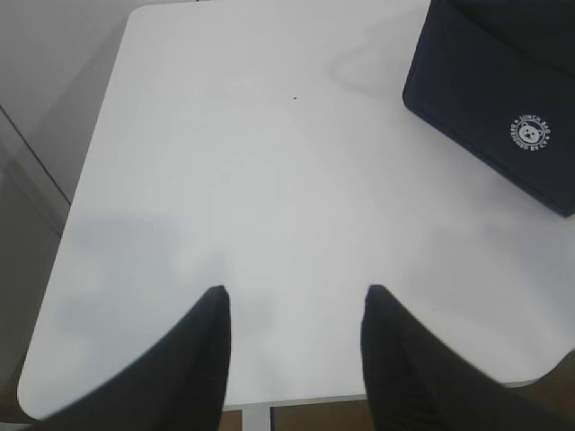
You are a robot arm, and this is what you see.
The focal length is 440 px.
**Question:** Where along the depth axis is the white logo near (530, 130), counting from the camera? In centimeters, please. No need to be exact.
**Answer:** 35 centimeters

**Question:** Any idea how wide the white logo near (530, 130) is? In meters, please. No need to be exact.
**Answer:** 0.03 meters

